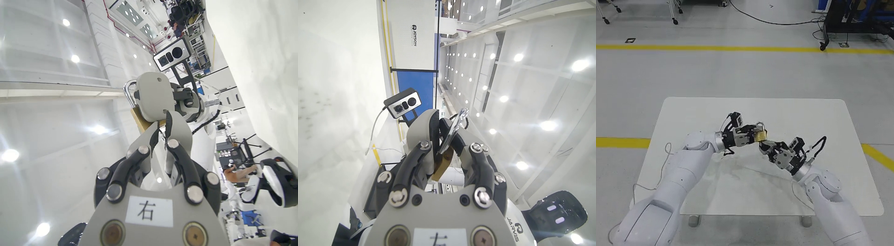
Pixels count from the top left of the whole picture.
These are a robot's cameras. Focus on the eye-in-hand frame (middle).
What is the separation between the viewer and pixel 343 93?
0.233 metres

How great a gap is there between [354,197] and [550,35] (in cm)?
791.2

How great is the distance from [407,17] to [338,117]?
278.1 centimetres

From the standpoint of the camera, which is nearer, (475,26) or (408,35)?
(408,35)

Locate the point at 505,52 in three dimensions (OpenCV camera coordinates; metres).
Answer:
(3.923, -4.402, 6.795)

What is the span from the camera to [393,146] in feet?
9.096

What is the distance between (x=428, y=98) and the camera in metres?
3.013

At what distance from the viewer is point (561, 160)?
426.2 cm

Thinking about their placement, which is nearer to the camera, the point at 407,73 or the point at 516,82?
the point at 407,73

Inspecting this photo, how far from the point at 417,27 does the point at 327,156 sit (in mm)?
2811

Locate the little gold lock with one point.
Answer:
(442,166)

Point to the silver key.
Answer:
[456,126]

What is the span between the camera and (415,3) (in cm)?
192.5

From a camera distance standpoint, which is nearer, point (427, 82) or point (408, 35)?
point (408, 35)

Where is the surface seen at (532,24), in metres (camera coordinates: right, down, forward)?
(4.336, -4.701, 4.818)

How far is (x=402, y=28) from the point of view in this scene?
2.155 metres

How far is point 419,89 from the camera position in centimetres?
288.0

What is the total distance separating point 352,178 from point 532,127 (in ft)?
23.568

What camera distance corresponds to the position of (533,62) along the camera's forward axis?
5.174 metres
